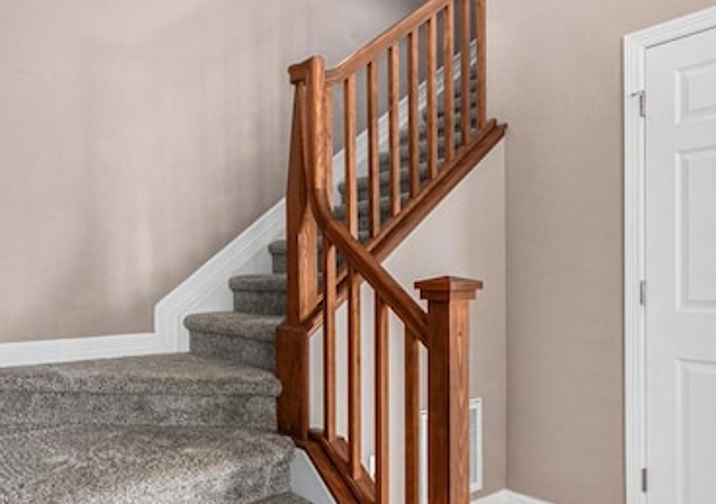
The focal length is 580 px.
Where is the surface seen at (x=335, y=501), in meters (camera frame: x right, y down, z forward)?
(-0.07, 0.77, 1.74)

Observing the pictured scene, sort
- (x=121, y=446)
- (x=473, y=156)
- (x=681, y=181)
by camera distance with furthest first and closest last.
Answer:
1. (x=473, y=156)
2. (x=681, y=181)
3. (x=121, y=446)

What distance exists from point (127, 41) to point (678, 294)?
8.25 feet

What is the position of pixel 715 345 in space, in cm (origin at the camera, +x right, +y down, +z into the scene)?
(126, 34, 217)

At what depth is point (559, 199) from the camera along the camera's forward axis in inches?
104

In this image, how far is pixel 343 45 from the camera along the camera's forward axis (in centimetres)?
350

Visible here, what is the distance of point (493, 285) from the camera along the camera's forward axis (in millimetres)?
2769

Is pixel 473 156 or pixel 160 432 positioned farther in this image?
pixel 473 156

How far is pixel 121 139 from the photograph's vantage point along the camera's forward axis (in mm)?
2594

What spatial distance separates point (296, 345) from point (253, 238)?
3.68ft

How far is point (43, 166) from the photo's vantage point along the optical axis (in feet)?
7.80

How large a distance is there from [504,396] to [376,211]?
1.15m

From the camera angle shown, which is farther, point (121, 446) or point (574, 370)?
point (574, 370)

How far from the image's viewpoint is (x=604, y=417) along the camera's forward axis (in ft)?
8.04

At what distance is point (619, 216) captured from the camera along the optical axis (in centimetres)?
244

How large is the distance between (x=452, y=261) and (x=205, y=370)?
3.79 feet

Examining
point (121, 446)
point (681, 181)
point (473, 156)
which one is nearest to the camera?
point (121, 446)

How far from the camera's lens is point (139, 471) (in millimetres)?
1617

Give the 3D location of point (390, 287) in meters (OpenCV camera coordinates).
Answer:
(0.09, 0.11, 1.68)

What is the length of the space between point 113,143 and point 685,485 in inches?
106

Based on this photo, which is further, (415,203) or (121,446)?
(415,203)

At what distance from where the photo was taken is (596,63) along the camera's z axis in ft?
8.38

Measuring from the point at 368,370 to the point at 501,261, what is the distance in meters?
0.97
